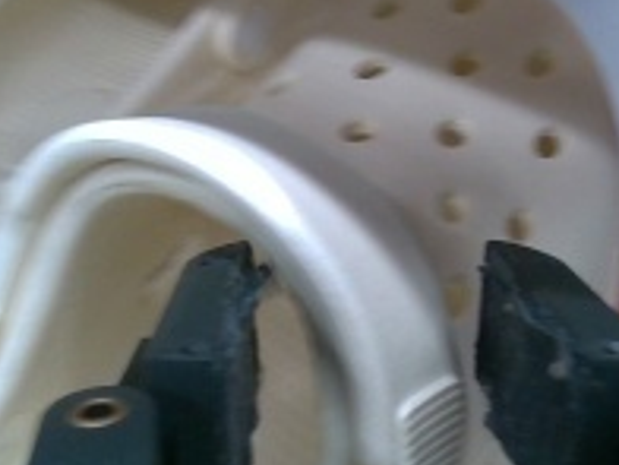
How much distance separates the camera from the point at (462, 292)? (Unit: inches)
5 in
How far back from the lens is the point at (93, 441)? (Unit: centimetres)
6 cm
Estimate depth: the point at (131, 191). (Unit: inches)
5 in
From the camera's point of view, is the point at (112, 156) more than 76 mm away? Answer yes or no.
Yes
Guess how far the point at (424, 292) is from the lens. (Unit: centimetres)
10 cm
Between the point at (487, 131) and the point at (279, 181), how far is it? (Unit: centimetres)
8 cm
